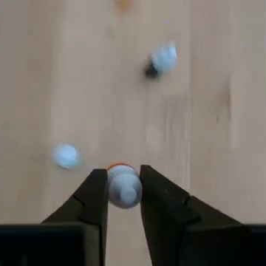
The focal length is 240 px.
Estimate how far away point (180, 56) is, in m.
0.238
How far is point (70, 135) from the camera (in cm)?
21.4
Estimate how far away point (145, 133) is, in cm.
22.3
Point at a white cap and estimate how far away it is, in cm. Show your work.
Location: (122, 184)
Edges: (124, 164), (126, 208)
Size in the image = √((126 − 124)² + (208 − 164)²) = 44 px
Real size ≈ 1.8 cm
Depth = focal length × real size / size in the image = 240 × 1.8 / 44 = 9.8 cm
